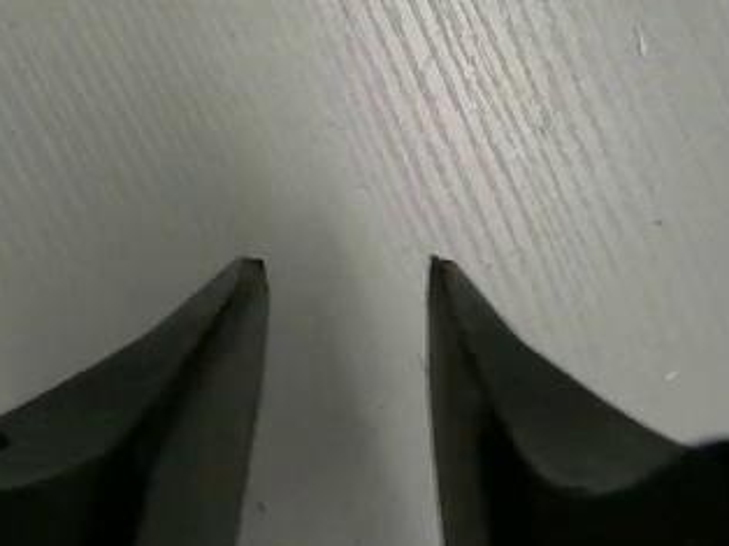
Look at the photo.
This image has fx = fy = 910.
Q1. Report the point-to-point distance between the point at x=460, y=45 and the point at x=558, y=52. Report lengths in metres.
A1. 0.024 m.

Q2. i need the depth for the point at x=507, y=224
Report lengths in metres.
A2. 0.223 m.

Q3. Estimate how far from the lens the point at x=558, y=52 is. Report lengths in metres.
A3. 0.217 m.

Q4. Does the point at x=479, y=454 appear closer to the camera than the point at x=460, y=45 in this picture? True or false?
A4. True.

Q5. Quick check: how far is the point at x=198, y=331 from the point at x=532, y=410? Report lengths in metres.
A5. 0.044 m.

